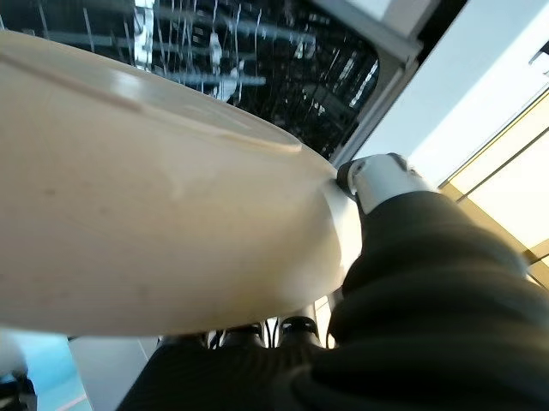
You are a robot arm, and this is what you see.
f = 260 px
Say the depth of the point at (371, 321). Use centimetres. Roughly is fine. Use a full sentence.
The point at (371, 321) is at a depth of 5cm.
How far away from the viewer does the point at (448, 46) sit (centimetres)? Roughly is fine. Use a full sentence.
Relative to the camera, the point at (448, 46) sits at a depth of 20cm.
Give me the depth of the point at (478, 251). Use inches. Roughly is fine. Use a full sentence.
In this image, the depth of the point at (478, 251) is roughly 2in.
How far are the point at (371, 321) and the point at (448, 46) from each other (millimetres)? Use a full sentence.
A straight line from the point at (371, 321) to the point at (448, 46) would be 230mm long.
